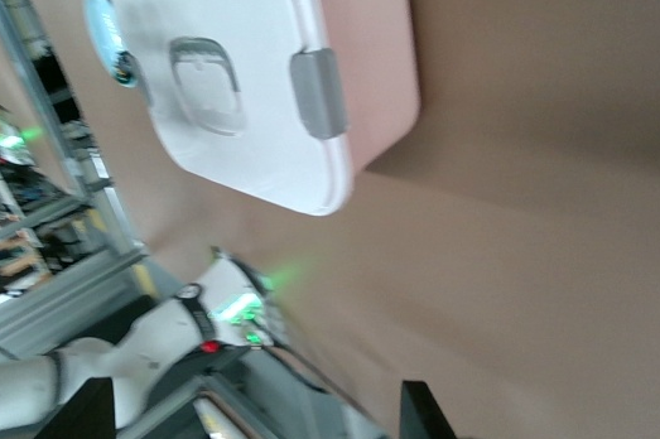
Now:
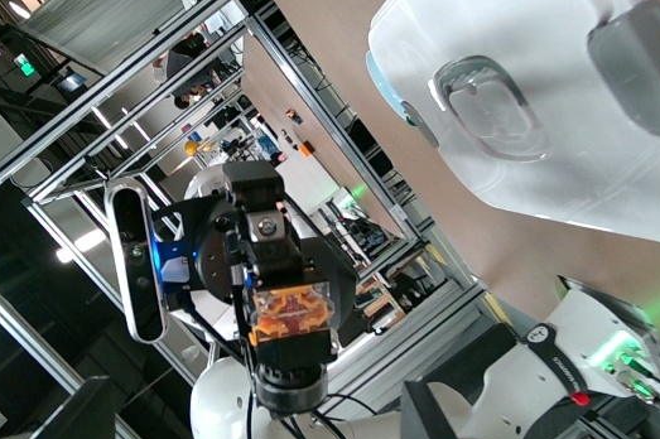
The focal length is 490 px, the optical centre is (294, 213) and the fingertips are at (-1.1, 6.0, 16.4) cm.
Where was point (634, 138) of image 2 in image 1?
[300, 134]
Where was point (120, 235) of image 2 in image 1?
out of view
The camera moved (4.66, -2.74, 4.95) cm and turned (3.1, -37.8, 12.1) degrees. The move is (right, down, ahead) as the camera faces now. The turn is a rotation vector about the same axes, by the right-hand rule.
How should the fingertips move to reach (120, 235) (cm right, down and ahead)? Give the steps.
Match in image 1: out of view, so can't triangulate
Depth by eye ≈ 33.4 cm
Right of the camera = (x − centre x) × depth ÷ focal length = (120 − 294) × 33.4 ÷ 490 = -11.9 cm
Down from the camera = (y − centre y) × depth ÷ focal length = (235 − 213) × 33.4 ÷ 490 = 1.5 cm
From the fingertips = (right, down, depth) − fingertips = (-11.9, 1.5, 33.4) − (-1.1, 6.0, 16.4) = (-10.8, -4.5, 17.0) cm
Between the fingers? no
